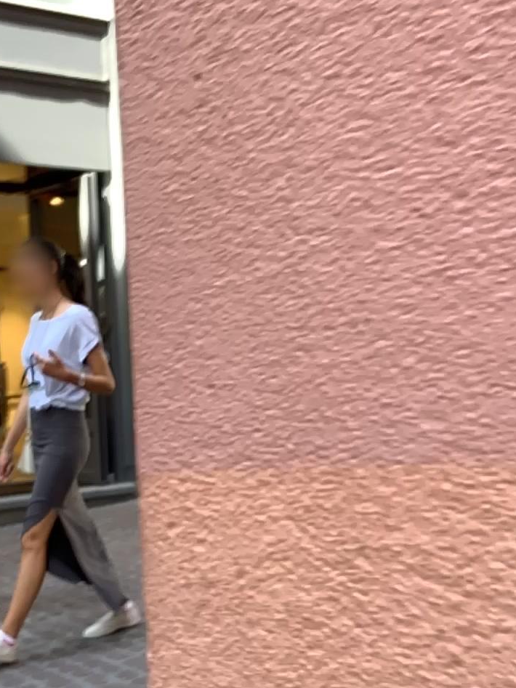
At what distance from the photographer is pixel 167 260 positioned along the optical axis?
1788mm

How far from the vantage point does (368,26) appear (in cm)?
155

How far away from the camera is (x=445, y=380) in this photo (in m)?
1.48

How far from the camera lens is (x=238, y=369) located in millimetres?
1705

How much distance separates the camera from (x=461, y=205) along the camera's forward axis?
4.80 feet

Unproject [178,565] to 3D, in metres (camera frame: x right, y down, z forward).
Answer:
(-0.12, 0.34, 1.79)

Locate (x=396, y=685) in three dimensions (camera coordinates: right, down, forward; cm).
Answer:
(19, 46, 154)

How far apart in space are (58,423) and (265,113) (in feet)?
10.6

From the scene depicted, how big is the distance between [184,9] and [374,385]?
0.63 metres

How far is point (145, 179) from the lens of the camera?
1810 millimetres

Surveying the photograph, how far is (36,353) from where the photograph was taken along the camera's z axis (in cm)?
476

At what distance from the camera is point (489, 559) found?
4.74 feet

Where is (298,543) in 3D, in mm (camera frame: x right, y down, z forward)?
(57, 282, 1641)

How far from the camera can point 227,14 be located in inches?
66.9

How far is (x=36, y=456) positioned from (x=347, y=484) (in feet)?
11.1
